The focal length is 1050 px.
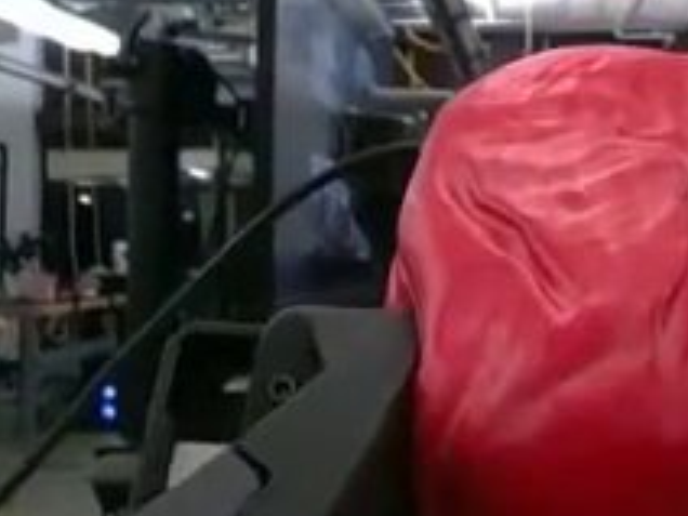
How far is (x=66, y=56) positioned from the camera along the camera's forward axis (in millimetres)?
5687

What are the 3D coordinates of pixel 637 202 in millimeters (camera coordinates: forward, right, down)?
(85, 24, -4)

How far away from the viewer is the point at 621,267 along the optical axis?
82mm

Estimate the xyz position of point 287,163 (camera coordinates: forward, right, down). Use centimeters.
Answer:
(99.2, -4.7, -8.6)

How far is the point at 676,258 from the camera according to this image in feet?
0.265

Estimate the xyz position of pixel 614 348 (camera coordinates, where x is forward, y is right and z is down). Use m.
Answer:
(0.079, 0.020, 0.007)

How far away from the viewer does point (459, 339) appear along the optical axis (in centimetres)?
8.8

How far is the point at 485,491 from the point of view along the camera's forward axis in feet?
0.268

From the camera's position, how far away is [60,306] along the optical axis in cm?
535.6

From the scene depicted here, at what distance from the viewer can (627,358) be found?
0.078 metres

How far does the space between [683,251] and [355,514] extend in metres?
0.032

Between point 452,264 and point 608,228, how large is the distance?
14 millimetres

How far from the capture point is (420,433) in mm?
88

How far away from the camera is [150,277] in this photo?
106.5cm
